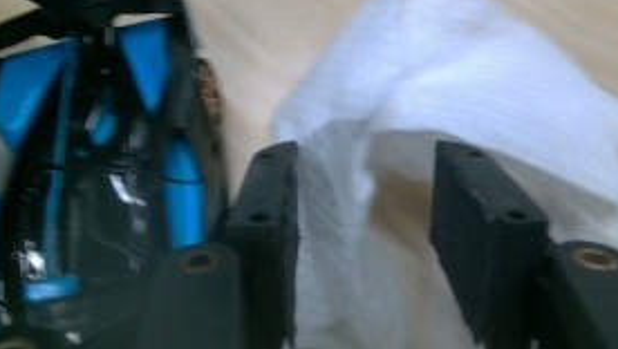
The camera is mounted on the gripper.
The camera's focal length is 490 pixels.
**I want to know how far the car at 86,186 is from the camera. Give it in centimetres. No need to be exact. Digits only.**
12

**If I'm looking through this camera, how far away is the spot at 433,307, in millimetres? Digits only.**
124

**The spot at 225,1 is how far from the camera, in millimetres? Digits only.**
181

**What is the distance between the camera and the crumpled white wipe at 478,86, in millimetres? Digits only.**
108

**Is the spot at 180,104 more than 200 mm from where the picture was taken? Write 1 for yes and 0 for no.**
0

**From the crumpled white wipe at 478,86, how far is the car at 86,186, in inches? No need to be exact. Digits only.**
4

